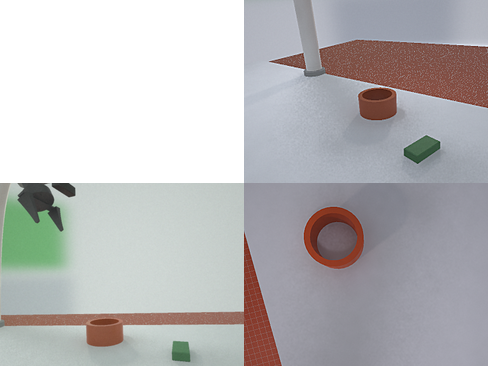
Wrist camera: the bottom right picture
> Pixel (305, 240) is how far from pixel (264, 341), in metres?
0.990 metres.
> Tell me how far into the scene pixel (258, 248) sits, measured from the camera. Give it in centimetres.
38.8 centimetres.
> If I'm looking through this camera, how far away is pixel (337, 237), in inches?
15.3 inches.
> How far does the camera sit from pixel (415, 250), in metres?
0.389 metres.
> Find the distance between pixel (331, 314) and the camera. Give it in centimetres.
38.3 centimetres.
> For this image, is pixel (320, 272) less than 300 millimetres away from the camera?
No.
